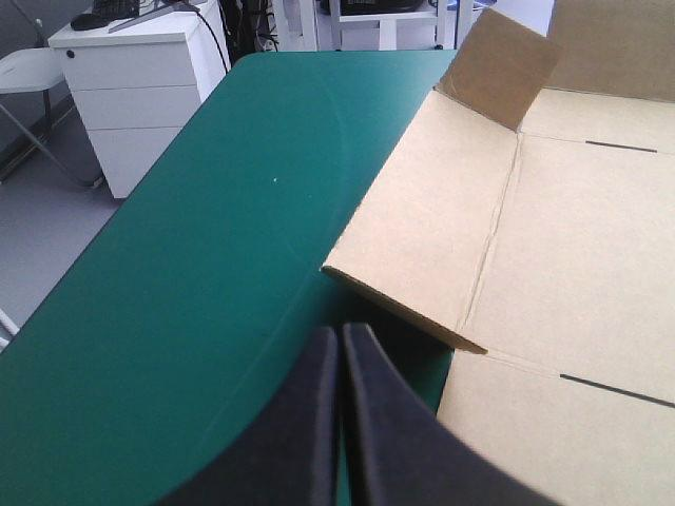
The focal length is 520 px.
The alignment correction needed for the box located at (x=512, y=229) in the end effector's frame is 5.5 inches right and 2.9 inches down.
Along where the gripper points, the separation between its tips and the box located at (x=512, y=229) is 11.0 inches.
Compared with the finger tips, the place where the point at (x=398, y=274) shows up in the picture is higher.
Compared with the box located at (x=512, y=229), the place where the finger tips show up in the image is lower.
